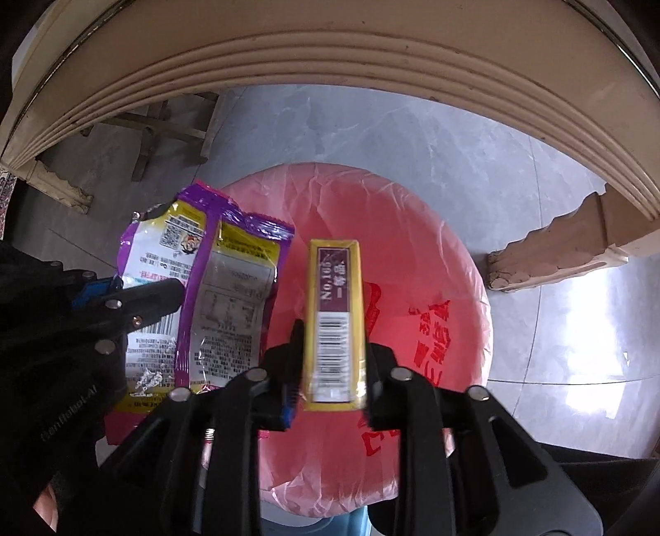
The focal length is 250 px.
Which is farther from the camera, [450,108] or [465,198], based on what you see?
[450,108]

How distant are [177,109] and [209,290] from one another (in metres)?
0.77

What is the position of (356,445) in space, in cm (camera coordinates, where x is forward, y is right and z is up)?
(18.2, 2.3, -15.8)

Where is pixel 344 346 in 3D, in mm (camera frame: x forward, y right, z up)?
(78, 4, -26)

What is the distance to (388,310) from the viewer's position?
11.37 inches

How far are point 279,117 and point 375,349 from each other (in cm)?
58.2

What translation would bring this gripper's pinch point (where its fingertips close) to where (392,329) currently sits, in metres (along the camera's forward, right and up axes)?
(0.148, 0.070, -0.036)

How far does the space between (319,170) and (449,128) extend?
1.596 ft

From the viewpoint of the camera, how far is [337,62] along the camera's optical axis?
82mm

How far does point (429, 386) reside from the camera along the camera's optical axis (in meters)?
0.07

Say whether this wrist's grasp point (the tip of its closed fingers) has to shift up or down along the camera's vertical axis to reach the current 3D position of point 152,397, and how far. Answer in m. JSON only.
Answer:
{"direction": "down", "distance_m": 0.032}

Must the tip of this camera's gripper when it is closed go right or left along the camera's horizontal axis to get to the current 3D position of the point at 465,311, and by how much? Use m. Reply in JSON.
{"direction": "right", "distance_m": 0.091}

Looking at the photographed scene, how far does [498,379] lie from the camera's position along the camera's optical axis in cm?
36.6

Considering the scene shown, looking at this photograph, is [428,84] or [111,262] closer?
[428,84]

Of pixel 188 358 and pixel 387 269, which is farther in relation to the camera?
pixel 387 269

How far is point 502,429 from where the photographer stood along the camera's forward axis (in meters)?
0.05

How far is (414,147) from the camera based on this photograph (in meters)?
0.47

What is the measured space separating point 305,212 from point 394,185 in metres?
0.08

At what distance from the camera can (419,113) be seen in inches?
19.31

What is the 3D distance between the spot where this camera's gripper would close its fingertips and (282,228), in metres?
0.07

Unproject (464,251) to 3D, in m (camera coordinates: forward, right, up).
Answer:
(0.151, 0.088, 0.009)

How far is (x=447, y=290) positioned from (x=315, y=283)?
0.12m

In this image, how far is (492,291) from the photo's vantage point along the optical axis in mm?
399

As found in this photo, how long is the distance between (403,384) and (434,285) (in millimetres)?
126

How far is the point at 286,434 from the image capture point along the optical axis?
20.4 centimetres

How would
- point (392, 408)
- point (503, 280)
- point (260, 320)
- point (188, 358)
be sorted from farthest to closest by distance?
point (503, 280) > point (260, 320) > point (188, 358) > point (392, 408)

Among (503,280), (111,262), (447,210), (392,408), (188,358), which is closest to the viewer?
(392,408)
